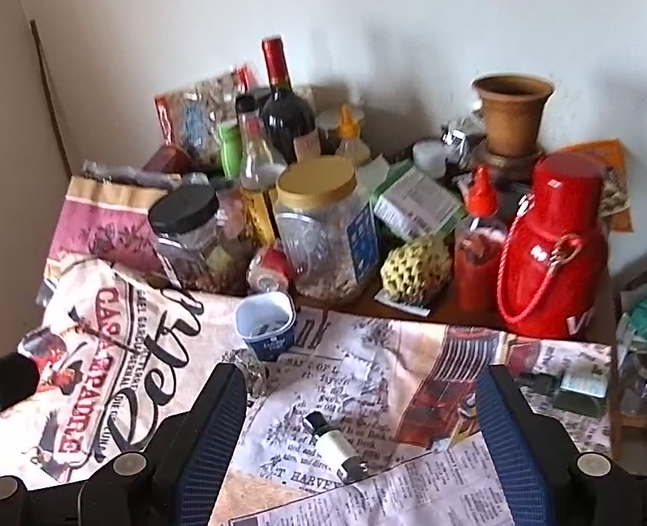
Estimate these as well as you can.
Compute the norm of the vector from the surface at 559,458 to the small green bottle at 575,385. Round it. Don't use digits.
thirty-four centimetres

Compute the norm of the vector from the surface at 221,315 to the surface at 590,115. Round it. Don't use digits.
sixty centimetres

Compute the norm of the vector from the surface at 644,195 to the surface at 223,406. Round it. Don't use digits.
seventy-seven centimetres

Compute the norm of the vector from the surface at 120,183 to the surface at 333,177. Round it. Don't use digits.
forty-one centimetres

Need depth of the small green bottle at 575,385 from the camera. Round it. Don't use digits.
thirty-six centimetres

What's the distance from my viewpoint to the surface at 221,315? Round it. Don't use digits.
fifty-seven centimetres

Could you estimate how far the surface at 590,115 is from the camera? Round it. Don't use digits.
fifty-eight centimetres

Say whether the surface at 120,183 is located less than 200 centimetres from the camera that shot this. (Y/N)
Y

